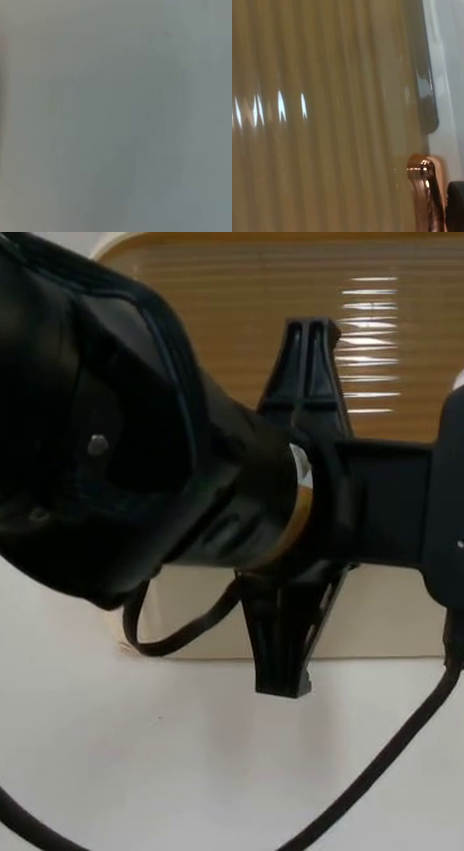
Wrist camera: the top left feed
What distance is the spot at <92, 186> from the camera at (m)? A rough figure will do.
0.52 m.
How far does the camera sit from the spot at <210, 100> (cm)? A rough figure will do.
57 cm.
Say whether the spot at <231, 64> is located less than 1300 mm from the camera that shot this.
Yes.
